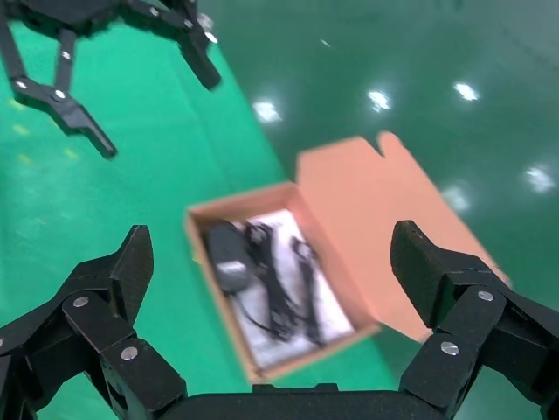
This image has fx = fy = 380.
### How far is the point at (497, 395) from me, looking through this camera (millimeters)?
roughly 535 mm

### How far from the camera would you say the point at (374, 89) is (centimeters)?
roughly 88.2 cm

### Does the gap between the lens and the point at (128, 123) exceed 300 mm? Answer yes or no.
yes

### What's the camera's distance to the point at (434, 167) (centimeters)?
roughly 70.8 cm

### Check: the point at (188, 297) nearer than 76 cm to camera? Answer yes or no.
yes

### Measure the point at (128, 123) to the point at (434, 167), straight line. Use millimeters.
roughly 548 mm

